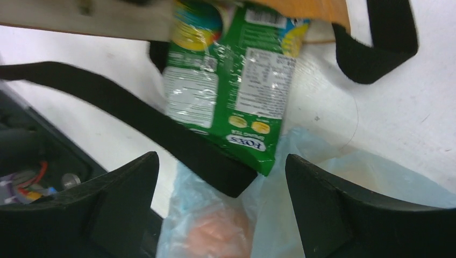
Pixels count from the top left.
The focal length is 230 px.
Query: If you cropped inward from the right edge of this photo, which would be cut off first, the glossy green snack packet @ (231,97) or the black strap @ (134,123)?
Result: the glossy green snack packet
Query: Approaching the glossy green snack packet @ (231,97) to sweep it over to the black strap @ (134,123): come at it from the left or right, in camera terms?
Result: right
